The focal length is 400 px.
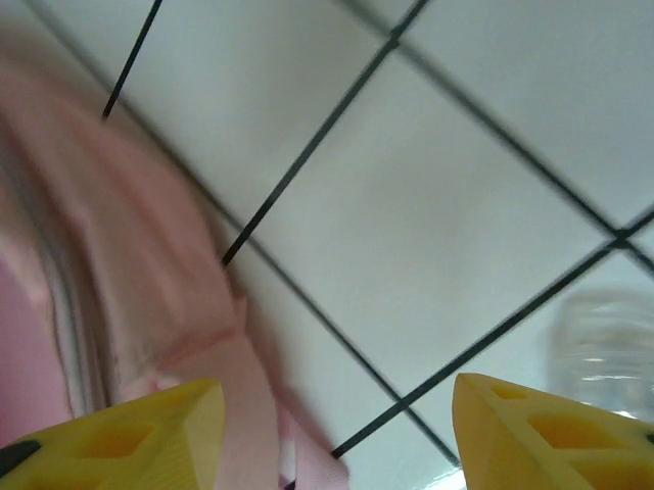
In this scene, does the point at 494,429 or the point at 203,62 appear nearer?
the point at 494,429

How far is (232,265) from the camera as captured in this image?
0.620 feet

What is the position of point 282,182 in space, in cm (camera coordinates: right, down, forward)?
(-1.9, -2.8, 17.0)

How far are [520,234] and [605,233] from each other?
0.024 m

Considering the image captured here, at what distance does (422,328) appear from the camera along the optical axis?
6.16 inches

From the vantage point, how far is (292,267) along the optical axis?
176 mm

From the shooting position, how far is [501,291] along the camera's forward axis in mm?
142

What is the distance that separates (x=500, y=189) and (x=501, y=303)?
40 mm

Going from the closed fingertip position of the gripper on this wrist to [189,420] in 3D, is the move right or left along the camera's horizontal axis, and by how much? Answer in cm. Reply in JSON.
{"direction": "left", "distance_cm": 2.7}

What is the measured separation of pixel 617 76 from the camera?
118mm

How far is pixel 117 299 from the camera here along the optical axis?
150 mm

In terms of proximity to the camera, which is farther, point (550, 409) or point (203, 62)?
point (203, 62)

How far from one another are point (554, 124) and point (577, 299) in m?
0.058

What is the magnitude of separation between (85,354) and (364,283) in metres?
0.108

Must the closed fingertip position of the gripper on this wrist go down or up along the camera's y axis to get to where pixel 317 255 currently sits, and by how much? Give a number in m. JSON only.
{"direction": "up", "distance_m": 0.032}

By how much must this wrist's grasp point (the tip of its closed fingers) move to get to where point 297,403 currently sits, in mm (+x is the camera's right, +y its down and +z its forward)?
(-16, 38, 95)

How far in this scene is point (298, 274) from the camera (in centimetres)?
17.5

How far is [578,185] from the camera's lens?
4.99 inches

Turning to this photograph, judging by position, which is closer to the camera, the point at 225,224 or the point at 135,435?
the point at 135,435

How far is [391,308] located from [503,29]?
0.104m

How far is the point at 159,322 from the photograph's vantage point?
0.156 meters

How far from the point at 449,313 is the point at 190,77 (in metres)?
0.150

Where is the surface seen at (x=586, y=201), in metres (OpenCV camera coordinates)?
(0.082, -0.015, 0.127)

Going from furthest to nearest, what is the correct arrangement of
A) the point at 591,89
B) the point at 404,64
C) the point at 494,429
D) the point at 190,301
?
1. the point at 190,301
2. the point at 404,64
3. the point at 591,89
4. the point at 494,429

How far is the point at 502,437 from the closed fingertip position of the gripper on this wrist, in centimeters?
3.8

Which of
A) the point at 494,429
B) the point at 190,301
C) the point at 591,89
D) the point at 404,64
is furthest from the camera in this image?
the point at 190,301

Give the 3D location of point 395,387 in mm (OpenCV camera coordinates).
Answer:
(29, 57, 166)
